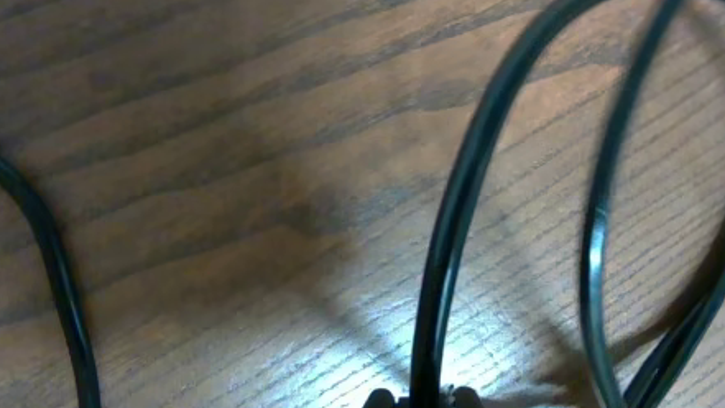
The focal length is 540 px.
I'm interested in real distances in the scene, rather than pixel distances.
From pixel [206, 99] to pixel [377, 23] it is 2 in.
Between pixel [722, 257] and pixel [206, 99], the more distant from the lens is pixel [722, 257].
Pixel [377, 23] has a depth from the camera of 5 in.
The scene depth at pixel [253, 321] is 5 in.
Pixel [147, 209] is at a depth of 5 in.
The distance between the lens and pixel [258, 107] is 5 in.
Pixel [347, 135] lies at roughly 5 in from the camera.
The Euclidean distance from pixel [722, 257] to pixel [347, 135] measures 5 in.
